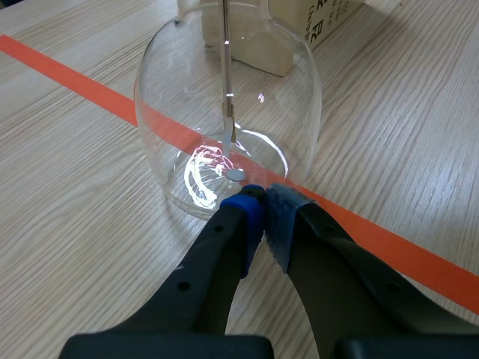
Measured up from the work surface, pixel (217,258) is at 3.1 inches.
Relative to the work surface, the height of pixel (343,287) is 2.9 inches.
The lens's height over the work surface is 6.0 inches.
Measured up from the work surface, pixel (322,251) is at 2.8 inches.
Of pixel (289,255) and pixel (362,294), pixel (289,255) is lower.
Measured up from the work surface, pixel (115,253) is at 0.0 inches.
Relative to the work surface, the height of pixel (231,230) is 2.8 inches.
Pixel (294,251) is 2.1 inches above the work surface.
